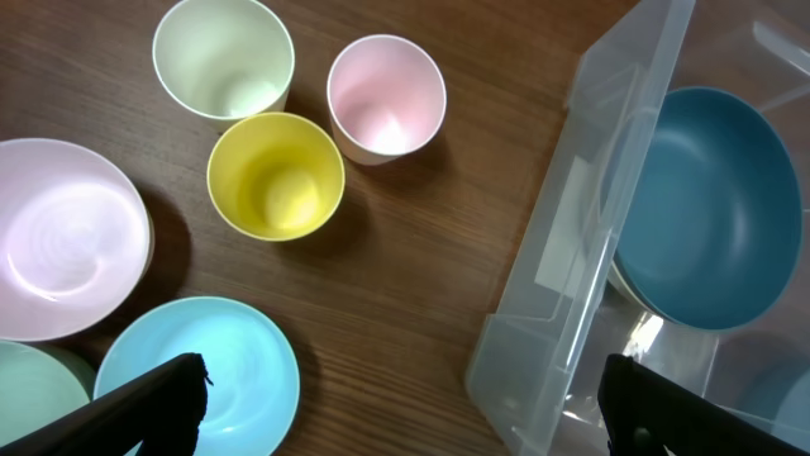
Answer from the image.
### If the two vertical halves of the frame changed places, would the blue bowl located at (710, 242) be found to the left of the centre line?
yes

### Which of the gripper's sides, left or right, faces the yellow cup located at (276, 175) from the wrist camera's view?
left

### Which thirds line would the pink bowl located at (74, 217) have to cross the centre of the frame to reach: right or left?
right

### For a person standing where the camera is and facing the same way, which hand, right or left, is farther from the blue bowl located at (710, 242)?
left

